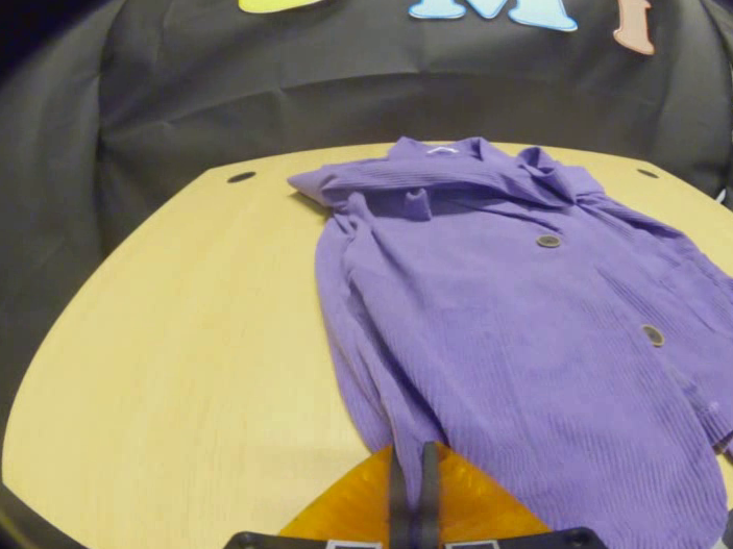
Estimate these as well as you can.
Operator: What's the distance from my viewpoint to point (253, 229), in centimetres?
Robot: 40.8 cm
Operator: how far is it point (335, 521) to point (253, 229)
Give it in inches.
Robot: 15.3 in
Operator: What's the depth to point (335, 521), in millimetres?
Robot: 76 mm
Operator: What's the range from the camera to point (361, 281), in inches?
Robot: 10.3 in
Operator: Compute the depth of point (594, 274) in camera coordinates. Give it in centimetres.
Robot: 25.1 cm
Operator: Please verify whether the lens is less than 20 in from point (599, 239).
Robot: Yep
